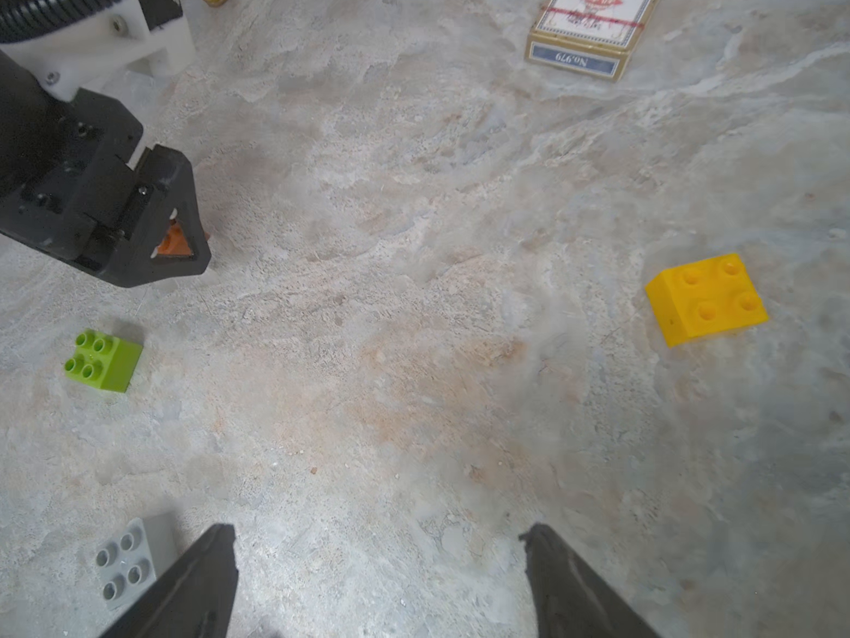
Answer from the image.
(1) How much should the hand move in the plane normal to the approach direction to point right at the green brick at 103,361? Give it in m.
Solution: To line the gripper up with the green brick at 103,361 in its own frame, it should move 0.179 metres left and 0.036 metres down.
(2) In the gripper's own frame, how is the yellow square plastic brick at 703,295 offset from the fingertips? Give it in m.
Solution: The gripper should go 0.149 metres right, 0.026 metres up and 0.096 metres forward.
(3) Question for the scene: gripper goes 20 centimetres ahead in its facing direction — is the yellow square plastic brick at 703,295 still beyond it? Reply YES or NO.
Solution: NO
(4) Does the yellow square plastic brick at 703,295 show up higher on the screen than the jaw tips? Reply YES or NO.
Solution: YES.
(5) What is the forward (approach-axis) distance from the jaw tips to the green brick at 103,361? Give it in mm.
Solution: Around 142 millimetres forward.
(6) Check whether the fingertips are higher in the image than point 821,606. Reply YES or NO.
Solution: YES.
